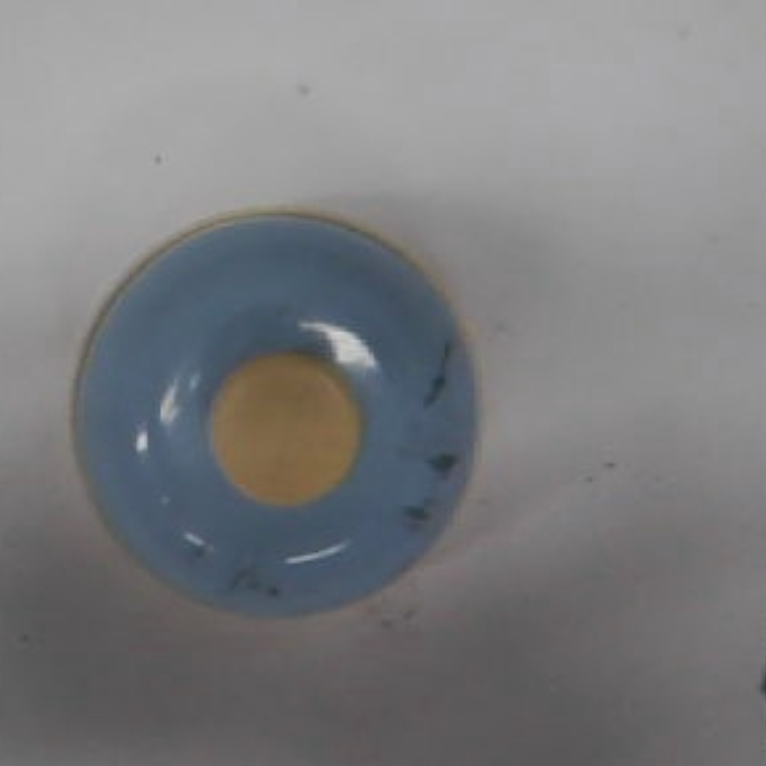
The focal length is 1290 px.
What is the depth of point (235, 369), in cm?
16.9
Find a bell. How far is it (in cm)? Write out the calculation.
Position in the image: (282, 411)
Edge pixels: (276, 211), (276, 614)
Span in pixels = 614 − 211 = 403 px
Actual span ≈ 5.5 cm
Distance from the camera = focal length × actual span ÷ span in pixels = 1290 × 5.5 ÷ 403 = 17.6 cm
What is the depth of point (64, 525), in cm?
20.3
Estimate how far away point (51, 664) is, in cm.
20.1
